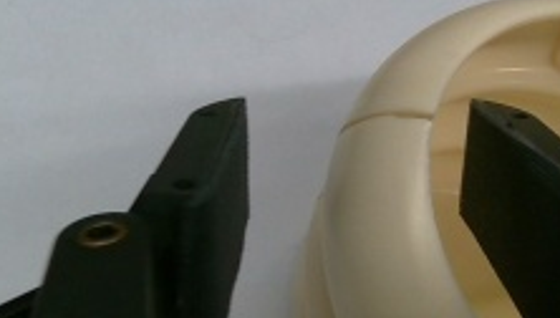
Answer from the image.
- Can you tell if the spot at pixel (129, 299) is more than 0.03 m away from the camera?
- Yep
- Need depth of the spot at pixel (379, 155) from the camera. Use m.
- Roughly 0.092 m
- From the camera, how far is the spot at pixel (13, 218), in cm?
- Roughly 17.8 cm
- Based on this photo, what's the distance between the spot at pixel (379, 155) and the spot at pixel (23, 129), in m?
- Roughly 0.146 m
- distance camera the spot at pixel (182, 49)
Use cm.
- Roughly 21.2 cm
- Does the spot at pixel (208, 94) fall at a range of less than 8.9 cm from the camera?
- Nope
